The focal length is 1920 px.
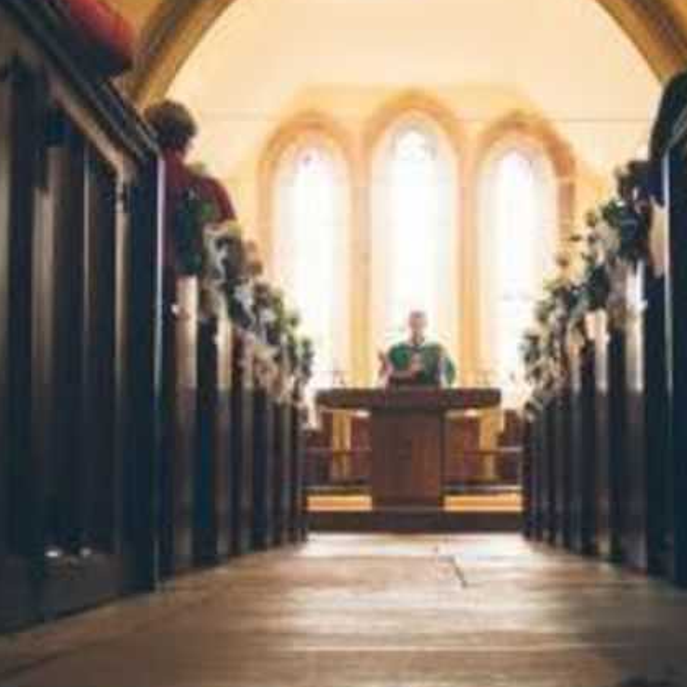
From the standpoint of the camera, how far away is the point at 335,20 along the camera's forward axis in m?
16.4

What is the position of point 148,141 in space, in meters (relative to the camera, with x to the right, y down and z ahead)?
(-0.46, -0.47, 4.55)

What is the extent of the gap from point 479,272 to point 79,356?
15008 millimetres

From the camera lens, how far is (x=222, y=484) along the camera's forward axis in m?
6.45

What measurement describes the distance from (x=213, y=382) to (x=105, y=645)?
3.64m

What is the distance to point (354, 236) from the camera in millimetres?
18669

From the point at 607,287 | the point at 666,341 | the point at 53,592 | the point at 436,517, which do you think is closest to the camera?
the point at 53,592

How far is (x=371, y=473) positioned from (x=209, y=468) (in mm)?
6786

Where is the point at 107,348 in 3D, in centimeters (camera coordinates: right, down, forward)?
(-51, 1, 413)

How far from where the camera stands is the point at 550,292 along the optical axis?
8038mm

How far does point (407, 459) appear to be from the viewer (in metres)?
12.9

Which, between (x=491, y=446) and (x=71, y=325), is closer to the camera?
(x=71, y=325)

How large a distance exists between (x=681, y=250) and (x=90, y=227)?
4.57ft

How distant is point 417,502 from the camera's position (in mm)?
12739

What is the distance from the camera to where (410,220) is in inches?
740

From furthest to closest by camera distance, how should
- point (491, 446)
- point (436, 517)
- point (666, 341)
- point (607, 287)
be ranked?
point (491, 446)
point (436, 517)
point (607, 287)
point (666, 341)

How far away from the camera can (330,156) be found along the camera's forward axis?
745 inches

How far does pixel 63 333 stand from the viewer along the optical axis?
359 cm

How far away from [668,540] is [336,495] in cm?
1119

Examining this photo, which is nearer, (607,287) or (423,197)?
(607,287)

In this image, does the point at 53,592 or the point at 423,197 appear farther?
the point at 423,197

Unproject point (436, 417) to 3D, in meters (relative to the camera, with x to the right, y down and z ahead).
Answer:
(0.63, 0.50, 12.84)

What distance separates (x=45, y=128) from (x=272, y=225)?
15.5 m
